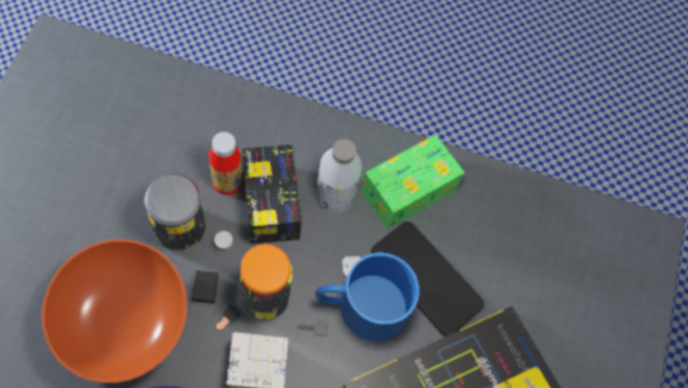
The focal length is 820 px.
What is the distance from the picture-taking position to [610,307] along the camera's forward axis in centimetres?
117.9

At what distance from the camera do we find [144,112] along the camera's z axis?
1230mm

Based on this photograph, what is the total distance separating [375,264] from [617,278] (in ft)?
1.130

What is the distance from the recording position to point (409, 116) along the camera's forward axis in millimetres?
2098

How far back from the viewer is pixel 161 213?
41.45 inches

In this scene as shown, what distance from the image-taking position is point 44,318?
40.75 inches

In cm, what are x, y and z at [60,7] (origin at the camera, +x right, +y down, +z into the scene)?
(-77.0, -50.5, 213.7)

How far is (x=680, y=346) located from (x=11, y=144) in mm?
1492

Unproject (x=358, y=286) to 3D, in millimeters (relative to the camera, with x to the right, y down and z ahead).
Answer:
(18, 126, 1151)

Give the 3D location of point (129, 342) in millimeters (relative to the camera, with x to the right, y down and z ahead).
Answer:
(-287, 199, 1090)

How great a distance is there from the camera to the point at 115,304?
1108mm

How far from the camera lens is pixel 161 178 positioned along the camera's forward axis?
1.072 metres

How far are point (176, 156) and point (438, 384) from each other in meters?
0.486

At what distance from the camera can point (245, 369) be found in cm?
105.0

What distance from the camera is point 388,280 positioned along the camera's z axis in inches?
45.62
